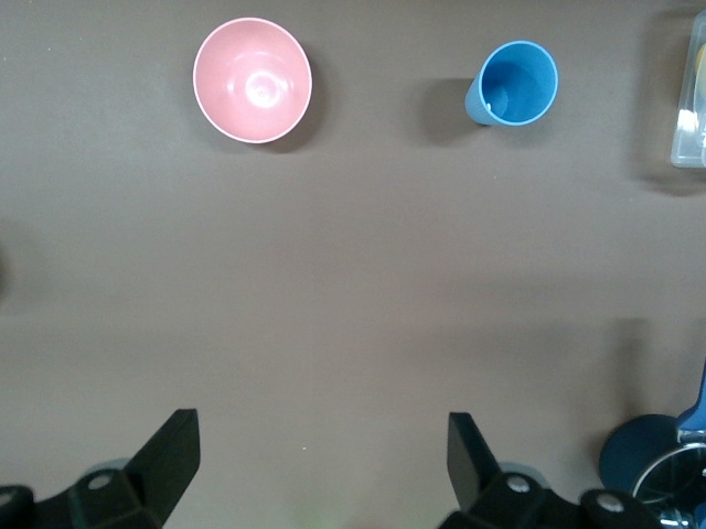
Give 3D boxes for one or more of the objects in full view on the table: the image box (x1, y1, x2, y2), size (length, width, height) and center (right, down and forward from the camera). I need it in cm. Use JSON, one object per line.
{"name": "blue cup", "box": [466, 41, 558, 127], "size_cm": [8.9, 8.1, 10.1], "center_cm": [17.2, -20.3, 49.6]}
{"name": "pink bowl", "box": [193, 18, 312, 143], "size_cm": [13.5, 13.3, 4.4], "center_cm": [-11.9, -22.0, 52.1]}

